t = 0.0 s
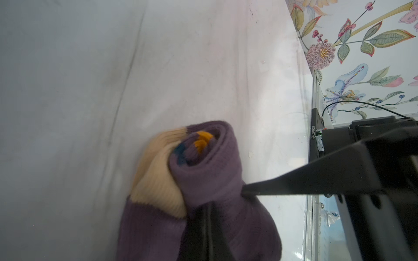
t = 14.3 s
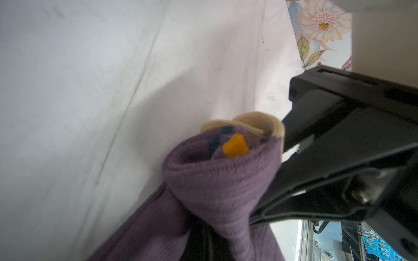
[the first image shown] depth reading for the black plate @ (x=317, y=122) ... 37.8 cm.
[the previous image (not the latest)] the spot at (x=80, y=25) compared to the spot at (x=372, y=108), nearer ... The spot at (x=80, y=25).
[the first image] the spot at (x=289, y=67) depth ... 32.6 cm.
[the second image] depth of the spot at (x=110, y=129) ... 6.7 cm.
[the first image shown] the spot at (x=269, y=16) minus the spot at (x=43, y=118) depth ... 22.3 cm.
